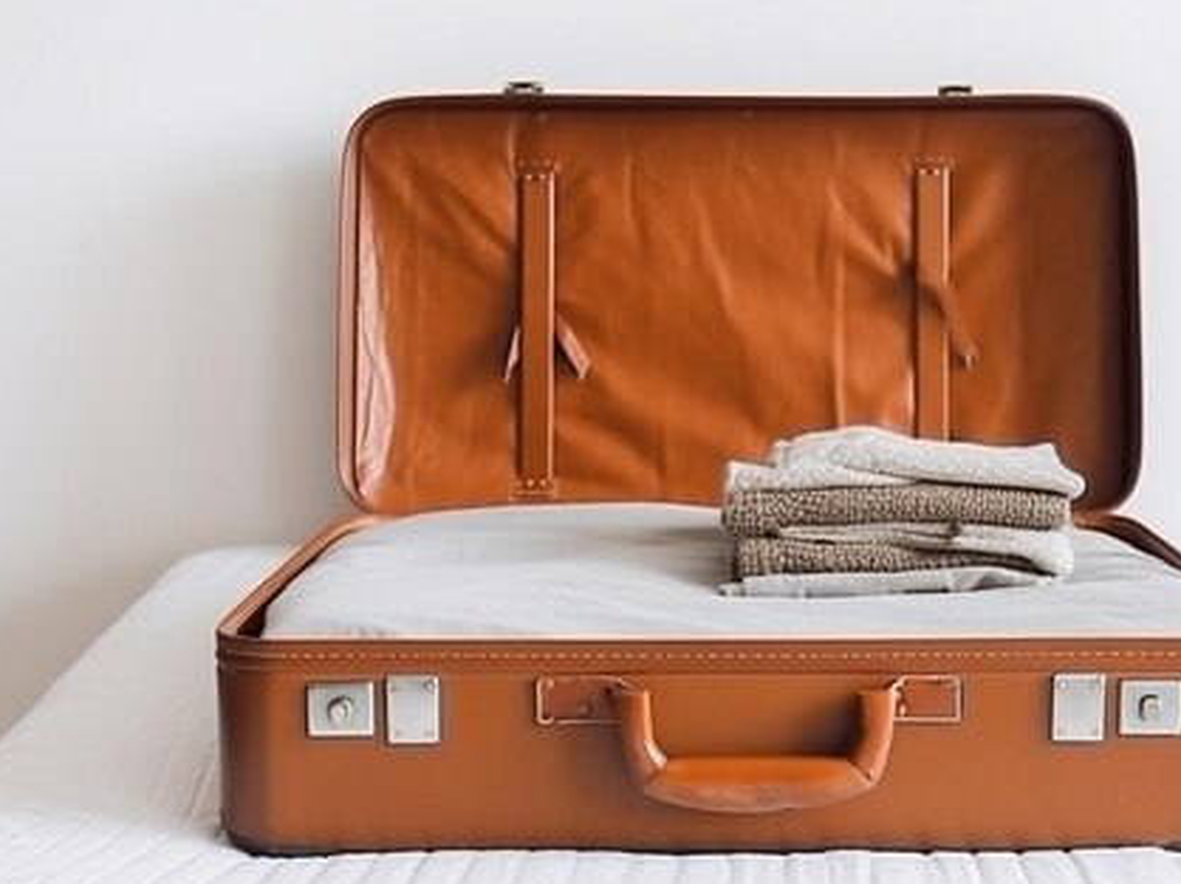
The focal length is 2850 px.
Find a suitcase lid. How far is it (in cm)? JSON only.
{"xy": [724, 289], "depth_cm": 212.5}
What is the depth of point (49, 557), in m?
2.235
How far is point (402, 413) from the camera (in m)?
2.131
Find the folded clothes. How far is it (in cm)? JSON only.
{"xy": [897, 515], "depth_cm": 168.2}
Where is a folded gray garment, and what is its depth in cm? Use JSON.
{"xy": [891, 506], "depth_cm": 168.0}
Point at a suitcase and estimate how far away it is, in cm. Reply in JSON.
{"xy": [685, 374], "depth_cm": 212.3}
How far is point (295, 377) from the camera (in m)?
2.214
